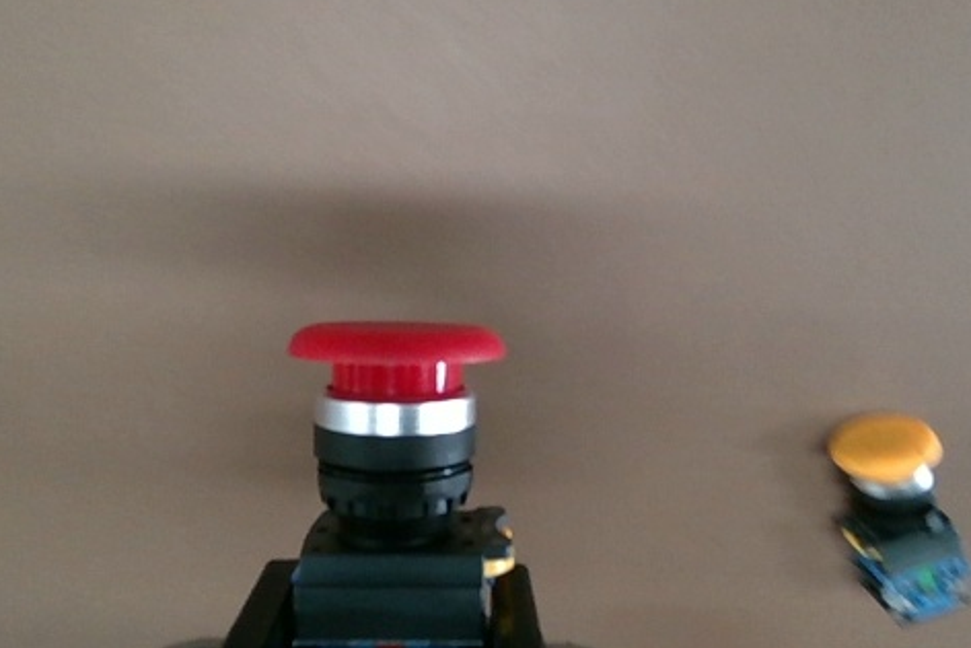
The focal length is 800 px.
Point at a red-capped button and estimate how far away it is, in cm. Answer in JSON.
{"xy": [387, 361], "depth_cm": 13.4}
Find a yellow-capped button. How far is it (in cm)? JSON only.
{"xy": [881, 447], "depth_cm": 31.6}
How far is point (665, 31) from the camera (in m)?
0.29
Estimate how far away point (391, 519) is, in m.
0.13
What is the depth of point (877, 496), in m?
0.32
